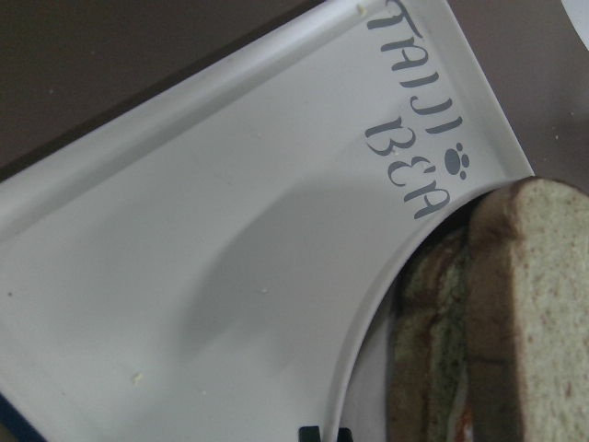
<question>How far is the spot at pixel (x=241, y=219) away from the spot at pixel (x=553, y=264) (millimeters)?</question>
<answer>119 mm.</answer>
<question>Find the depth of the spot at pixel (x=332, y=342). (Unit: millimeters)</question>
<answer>200 mm.</answer>
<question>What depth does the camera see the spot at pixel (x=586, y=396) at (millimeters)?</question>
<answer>140 mm.</answer>
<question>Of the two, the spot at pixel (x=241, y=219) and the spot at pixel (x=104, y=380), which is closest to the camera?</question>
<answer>The spot at pixel (x=104, y=380).</answer>
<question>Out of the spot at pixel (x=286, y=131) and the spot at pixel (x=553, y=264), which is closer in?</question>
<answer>The spot at pixel (x=553, y=264).</answer>
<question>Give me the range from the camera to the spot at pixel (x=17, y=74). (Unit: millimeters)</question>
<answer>150 mm.</answer>
